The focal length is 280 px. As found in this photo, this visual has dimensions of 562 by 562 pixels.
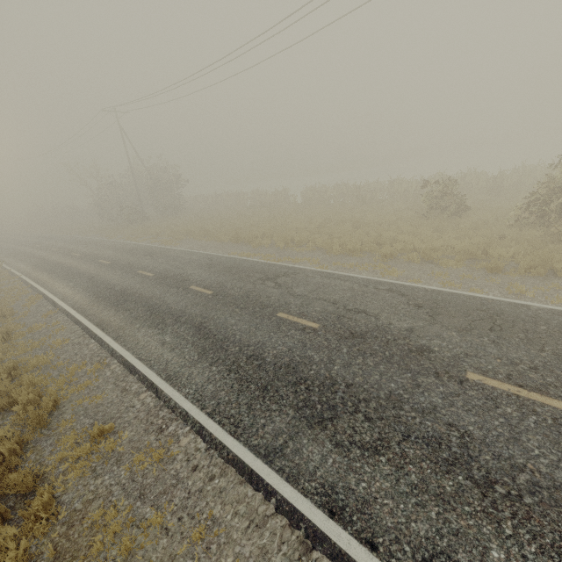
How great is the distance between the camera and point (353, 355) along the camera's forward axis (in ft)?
21.2

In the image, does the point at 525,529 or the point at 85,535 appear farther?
the point at 85,535

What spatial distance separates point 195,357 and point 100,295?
819cm

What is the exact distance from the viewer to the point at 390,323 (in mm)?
7336

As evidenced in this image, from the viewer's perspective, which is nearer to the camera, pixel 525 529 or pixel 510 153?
pixel 525 529

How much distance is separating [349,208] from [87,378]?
1875cm

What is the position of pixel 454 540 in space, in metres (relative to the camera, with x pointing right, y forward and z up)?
(2.07, 3.36, -3.10)

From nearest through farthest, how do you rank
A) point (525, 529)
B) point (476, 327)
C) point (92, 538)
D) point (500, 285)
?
point (525, 529)
point (92, 538)
point (476, 327)
point (500, 285)

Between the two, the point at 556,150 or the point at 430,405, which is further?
the point at 556,150

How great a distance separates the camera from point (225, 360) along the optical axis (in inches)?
280

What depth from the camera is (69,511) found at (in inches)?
180

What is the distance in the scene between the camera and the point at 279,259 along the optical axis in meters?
13.5

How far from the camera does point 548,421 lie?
4387 millimetres

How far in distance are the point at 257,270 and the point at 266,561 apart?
9.81m

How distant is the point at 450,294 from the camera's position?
832 centimetres

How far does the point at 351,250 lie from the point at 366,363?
7911 millimetres

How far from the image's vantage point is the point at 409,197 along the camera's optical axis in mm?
20562

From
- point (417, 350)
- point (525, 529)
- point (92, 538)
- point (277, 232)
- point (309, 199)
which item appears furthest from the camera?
point (309, 199)
